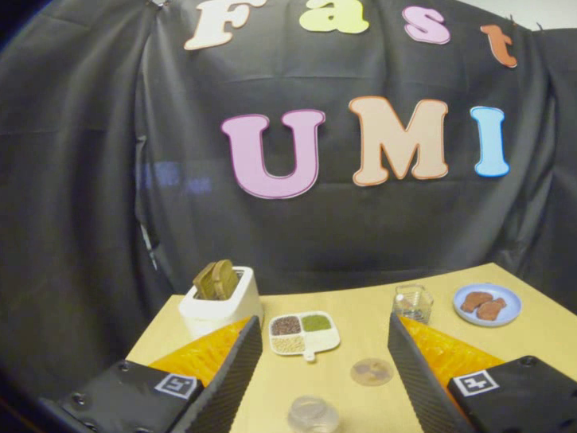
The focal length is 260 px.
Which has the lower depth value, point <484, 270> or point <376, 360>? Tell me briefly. Point <376, 360> is closer to the camera.
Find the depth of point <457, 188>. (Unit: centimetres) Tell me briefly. 77.0 centimeters, roughly.
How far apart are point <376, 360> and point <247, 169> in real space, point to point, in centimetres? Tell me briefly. Somewhere around 68.4 centimeters.
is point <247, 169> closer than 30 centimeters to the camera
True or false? False.
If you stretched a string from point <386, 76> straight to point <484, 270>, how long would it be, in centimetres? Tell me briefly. Estimated: 82.6 centimeters.
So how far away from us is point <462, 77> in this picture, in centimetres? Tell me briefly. 66.3 centimeters.
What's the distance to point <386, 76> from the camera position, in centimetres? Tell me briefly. Close to 68.2 centimeters.
